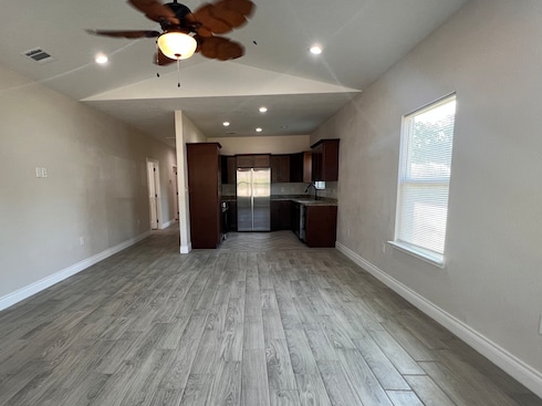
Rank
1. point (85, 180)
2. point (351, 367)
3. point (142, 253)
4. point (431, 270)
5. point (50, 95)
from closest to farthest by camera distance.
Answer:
1. point (351, 367)
2. point (431, 270)
3. point (50, 95)
4. point (85, 180)
5. point (142, 253)

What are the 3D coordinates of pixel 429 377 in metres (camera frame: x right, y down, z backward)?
(1.05, 1.19, -1.96)

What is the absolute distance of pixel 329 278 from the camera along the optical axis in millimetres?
3989

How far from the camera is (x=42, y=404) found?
1.49 metres

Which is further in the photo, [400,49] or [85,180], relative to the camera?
[85,180]

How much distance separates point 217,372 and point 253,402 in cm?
38

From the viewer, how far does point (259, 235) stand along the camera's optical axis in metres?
7.36

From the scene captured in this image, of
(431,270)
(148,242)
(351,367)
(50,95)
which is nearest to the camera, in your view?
(351,367)

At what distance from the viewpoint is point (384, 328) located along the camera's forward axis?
2.63 m

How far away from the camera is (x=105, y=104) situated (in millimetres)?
4519

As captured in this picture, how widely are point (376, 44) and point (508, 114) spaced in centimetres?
167

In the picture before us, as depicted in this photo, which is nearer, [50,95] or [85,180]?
[50,95]

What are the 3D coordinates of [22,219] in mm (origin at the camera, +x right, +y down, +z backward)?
(-3023, 207, -3072)

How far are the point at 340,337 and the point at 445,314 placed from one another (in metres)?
1.02

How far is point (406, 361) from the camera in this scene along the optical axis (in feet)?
7.03

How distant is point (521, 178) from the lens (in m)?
2.06

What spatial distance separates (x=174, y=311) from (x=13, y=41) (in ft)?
10.4

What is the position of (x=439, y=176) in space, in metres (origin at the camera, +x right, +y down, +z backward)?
(1.59, -0.23, -2.97)

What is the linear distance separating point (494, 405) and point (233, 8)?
291 cm

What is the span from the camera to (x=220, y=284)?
3600 mm

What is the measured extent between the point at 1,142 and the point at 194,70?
107 inches

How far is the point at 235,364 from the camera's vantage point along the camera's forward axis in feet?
6.51
